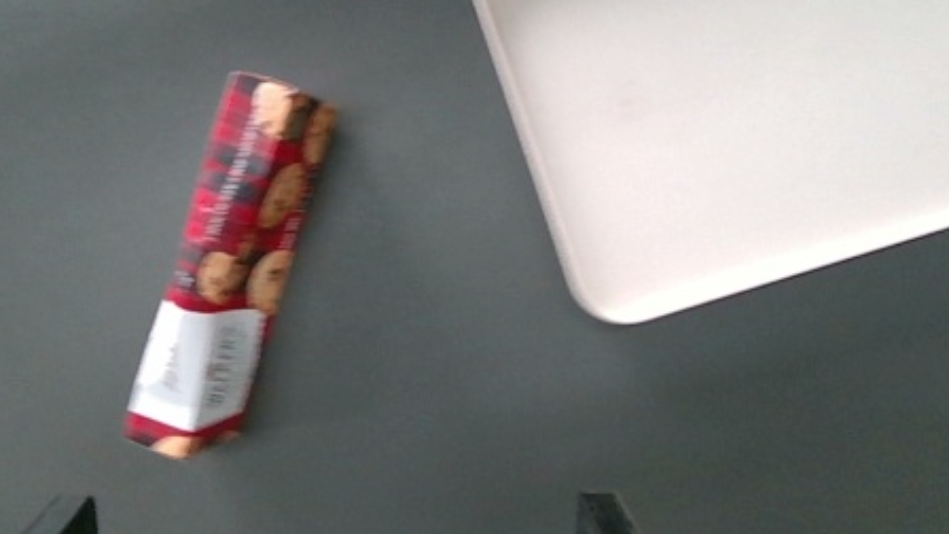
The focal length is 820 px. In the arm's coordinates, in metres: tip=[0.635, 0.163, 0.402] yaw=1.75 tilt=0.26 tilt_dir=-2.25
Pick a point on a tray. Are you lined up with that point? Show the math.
Tray: at (556, 202)
Going straight down, the gripper lands at: (467, 329)
Error right in the image: about 0.057 m
Error up in the image: about 0.080 m
Image right, in the arm's axes = (cos(yaw), sin(yaw)) = (cos(1.75), sin(1.75)) = (-0.178, 0.984)
Image up, in the arm's axes = (-sin(yaw), cos(yaw)) = (-0.984, -0.178)
Move = error right * image right + error up * image up = 0.057 * (-0.178, 0.984) + 0.080 * (-0.984, -0.178) = (-0.089, 0.042) m
Target = tip + move = (0.635, 0.163) + (-0.089, 0.042) = (0.546, 0.205) m
Distance to move = sqrt((-0.089)^2 + 0.042^2) = 0.098 m
Lined up (within 0.02 m)? 0.098 >= 0.02, so no
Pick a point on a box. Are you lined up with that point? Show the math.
Box: at (234, 265)
Going straight down, the gripper lands at: (467, 329)
Error right in the image: about -0.135 m
Error up in the image: about 0.043 m
Image right, in the arm's axes = (cos(yaw), sin(yaw)) = (cos(1.75), sin(1.75)) = (-0.178, 0.984)
Image up, in the arm's axes = (-sin(yaw), cos(yaw)) = (-0.984, -0.178)
Move = error right * image right + error up * image up = -0.135 * (-0.178, 0.984) + 0.043 * (-0.984, -0.178) = (-0.018, -0.140) m
Target = tip + move = (0.635, 0.163) + (-0.018, -0.140) = (0.617, 0.023) m
Distance to move = sqrt((-0.018)^2 + (-0.140)^2) = 0.141 m
Lined up (within 0.02 m)? 0.141 >= 0.02, so no
